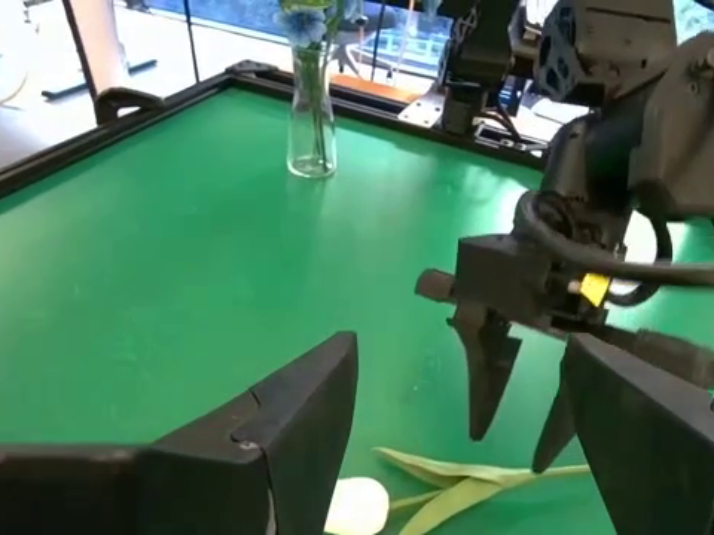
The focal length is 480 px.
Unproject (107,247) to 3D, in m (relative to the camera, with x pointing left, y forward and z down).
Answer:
(0.225, 0.460, -0.018)

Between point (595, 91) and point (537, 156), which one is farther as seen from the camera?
point (537, 156)

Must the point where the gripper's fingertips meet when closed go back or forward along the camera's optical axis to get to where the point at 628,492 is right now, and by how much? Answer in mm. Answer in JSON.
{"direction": "back", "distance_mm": 38}

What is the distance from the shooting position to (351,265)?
0.465m

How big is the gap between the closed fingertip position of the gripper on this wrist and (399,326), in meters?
0.300

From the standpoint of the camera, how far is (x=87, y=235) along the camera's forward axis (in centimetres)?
47.1

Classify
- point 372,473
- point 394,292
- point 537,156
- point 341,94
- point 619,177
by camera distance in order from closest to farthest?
1. point 619,177
2. point 372,473
3. point 394,292
4. point 537,156
5. point 341,94

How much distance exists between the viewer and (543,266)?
0.222m

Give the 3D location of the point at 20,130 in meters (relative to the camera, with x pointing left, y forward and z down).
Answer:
(1.556, 2.384, -0.639)

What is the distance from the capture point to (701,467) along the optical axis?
0.055 metres

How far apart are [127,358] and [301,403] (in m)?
0.335

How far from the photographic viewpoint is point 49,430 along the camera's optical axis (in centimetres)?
31.8

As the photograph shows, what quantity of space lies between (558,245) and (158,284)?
337 millimetres

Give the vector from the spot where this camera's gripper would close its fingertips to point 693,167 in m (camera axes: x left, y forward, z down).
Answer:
(-0.122, 0.083, -0.063)

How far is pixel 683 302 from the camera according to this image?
45.2 centimetres

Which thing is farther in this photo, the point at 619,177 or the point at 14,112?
the point at 14,112

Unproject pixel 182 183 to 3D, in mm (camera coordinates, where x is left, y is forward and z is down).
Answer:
(191, 551, -93)

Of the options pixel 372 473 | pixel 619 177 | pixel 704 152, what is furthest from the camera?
pixel 372 473

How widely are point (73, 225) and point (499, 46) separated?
1.658 feet

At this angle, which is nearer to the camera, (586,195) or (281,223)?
(586,195)

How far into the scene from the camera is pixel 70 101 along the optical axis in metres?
2.644

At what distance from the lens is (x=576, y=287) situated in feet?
0.723

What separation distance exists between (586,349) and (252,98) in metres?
0.732

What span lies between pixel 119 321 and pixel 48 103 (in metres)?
2.759

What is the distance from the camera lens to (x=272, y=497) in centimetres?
6.3

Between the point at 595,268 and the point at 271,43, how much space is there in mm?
3725

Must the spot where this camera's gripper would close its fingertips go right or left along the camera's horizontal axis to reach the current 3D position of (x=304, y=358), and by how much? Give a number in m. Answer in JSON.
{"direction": "left", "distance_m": 0.030}
